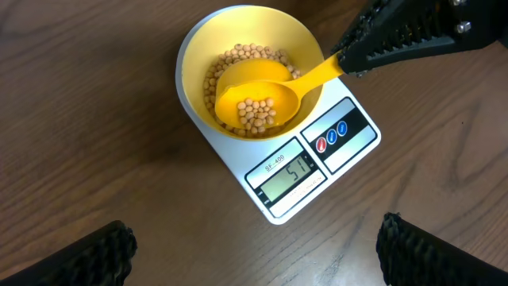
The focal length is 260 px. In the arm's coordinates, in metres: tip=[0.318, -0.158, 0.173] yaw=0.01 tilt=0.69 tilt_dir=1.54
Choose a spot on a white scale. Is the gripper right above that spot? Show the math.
White scale: pixel (353, 143)
Where the gripper would land: (250, 216)
Gap right in the image ≈ 0.108 m
Gap up in the image ≈ 0.075 m
Image right, in the arm's axes = (cos(yaw), sin(yaw)) = (cos(0.01), sin(0.01)) = (1.000, 0.010)
Image up, in the arm's axes = (-sin(yaw), cos(yaw)) = (-0.010, 1.000)
Move = gap right × image right + gap up × image up = 0.108 × (1.000, 0.010) + 0.075 × (-0.010, 1.000) = (0.107, 0.076) m
New position = tip + move = (0.318, -0.158) + (0.107, 0.076) = (0.425, -0.082) m
Distance to move = √(0.107² + 0.076²) = 0.131 m
Lined up (within 0.02 m)? 0.131 ≥ 0.02, so no
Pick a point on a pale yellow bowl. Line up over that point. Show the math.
Pale yellow bowl: pixel (188, 56)
Where the gripper would land: (250, 216)
Gap right in the image ≈ -0.055 m
Gap up in the image ≈ 0.134 m
Image right, in the arm's axes = (cos(yaw), sin(yaw)) = (cos(0.01), sin(0.01)) = (1.000, 0.010)
Image up, in the arm's axes = (-sin(yaw), cos(yaw)) = (-0.010, 1.000)
Move = gap right × image right + gap up × image up = -0.055 × (1.000, 0.010) + 0.134 × (-0.010, 1.000) = (-0.056, 0.133) m
New position = tip + move = (0.318, -0.158) + (-0.056, 0.133) = (0.262, -0.025) m
Distance to move = √((-0.056)² + 0.133²) = 0.144 m
Lined up before the move (within 0.02 m)? 0.144 ≥ 0.02, so no
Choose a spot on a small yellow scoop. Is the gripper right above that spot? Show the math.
Small yellow scoop: pixel (258, 98)
Where the gripper would land: (250, 216)
Gap right in the image ≈ 0.005 m
Gap up in the image ≈ 0.090 m
Image right, in the arm's axes = (cos(yaw), sin(yaw)) = (cos(0.01), sin(0.01)) = (1.000, 0.010)
Image up, in the arm's axes = (-sin(yaw), cos(yaw)) = (-0.010, 1.000)
Move = gap right × image right + gap up × image up = 0.005 × (1.000, 0.010) + 0.090 × (-0.010, 1.000) = (0.004, 0.090) m
New position = tip + move = (0.318, -0.158) + (0.004, 0.090) = (0.322, -0.068) m
Distance to move = √(0.004² + 0.090²) = 0.090 m
Lined up (within 0.02 m)? 0.090 ≥ 0.02, so no
